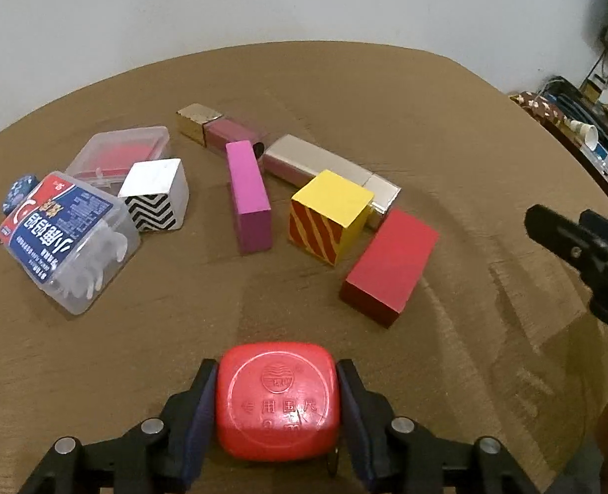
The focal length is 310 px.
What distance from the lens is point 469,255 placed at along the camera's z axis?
0.166 metres

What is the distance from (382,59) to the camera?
391 mm

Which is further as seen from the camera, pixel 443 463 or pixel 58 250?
pixel 58 250

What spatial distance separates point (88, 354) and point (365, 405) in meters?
0.124

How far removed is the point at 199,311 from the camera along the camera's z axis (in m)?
0.131

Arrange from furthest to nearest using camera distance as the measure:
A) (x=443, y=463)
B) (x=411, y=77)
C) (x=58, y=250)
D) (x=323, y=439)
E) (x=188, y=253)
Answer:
(x=411, y=77) > (x=188, y=253) > (x=58, y=250) > (x=323, y=439) > (x=443, y=463)

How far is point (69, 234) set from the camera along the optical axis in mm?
116

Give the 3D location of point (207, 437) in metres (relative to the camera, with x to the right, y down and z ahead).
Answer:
(-0.030, 0.059, 0.077)

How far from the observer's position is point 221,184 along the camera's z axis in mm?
184

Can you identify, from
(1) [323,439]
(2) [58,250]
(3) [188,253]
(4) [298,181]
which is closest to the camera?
(1) [323,439]

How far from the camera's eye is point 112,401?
0.324 feet

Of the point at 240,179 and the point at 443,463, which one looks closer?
the point at 443,463

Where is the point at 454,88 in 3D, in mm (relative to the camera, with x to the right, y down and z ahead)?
(222, -239, 363)

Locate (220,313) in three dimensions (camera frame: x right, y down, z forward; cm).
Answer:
(-3.7, 2.9, 13.1)

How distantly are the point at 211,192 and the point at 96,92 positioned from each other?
30.5 centimetres

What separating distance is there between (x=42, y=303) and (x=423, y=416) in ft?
0.671

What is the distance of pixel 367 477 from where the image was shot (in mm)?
58

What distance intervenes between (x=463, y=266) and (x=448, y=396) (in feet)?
0.253

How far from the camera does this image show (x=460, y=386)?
0.117m

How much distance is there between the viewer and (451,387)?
0.116 meters

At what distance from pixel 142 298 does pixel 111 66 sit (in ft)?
1.313

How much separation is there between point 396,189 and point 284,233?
0.073 m

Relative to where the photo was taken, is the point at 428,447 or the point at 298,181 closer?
the point at 428,447
